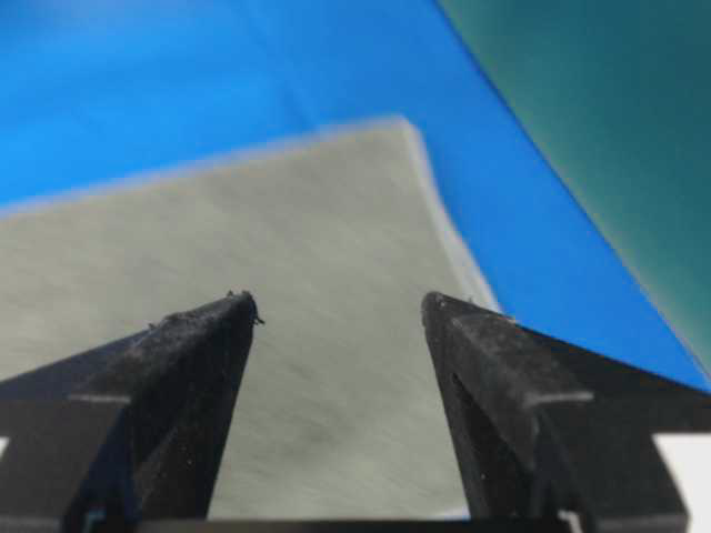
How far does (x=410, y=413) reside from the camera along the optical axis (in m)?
0.360

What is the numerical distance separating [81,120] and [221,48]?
110mm

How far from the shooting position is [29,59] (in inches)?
19.38

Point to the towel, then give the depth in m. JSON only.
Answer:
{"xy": [334, 221], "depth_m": 0.422}

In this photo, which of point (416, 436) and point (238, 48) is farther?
point (238, 48)

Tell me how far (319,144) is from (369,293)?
0.360 feet

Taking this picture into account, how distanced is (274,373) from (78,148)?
0.205 meters

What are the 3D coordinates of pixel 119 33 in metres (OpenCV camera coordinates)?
(-0.163, -0.171, 0.508)

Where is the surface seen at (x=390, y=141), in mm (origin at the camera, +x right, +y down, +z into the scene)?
(25, -86, 457)

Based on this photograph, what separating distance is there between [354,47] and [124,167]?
18.6 centimetres

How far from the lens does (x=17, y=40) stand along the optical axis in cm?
50.1

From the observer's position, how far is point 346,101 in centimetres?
49.1

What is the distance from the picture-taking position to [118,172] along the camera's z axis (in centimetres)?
44.6

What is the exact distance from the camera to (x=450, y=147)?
1.576ft

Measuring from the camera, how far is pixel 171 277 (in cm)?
39.6

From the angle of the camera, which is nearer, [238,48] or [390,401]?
[390,401]

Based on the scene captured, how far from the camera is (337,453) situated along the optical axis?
0.348 metres

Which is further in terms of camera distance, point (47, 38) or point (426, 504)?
point (47, 38)
